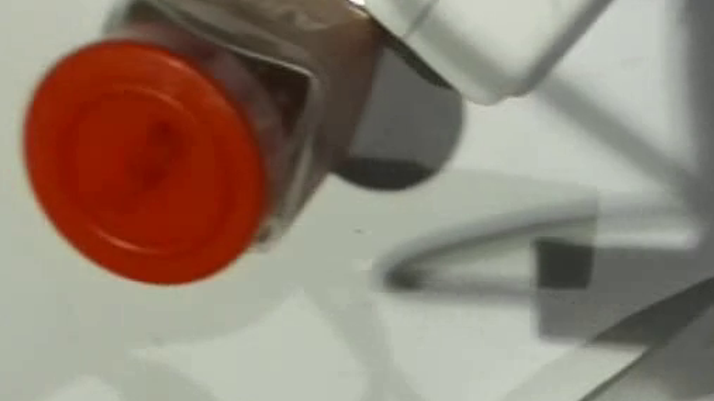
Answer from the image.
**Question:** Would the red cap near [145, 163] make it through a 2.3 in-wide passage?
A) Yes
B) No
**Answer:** A)

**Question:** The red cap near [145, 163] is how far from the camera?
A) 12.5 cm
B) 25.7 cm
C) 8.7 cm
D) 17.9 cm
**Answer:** D)

